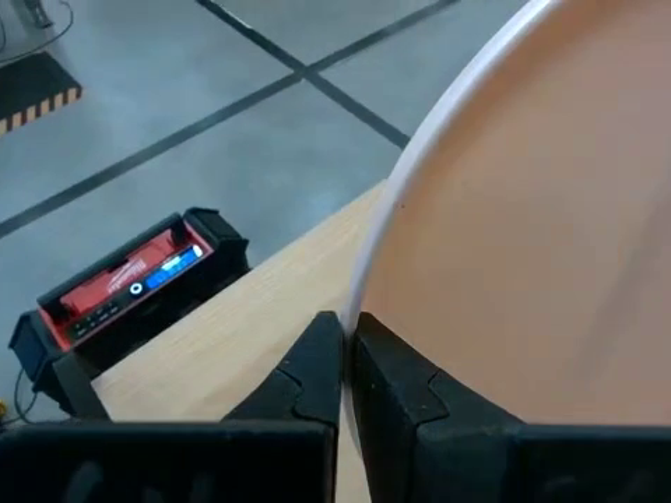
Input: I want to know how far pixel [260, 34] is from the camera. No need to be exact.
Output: Close to 225 centimetres.
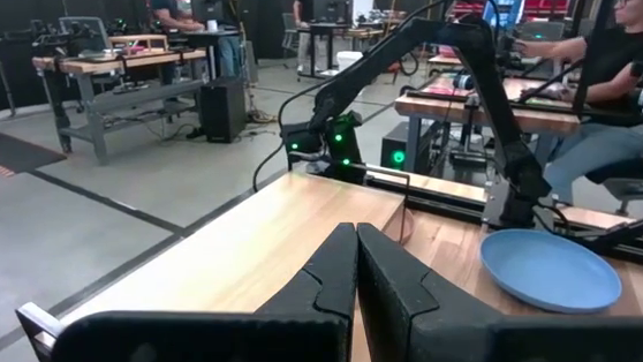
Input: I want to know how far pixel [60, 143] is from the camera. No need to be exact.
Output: Close to 351 centimetres.
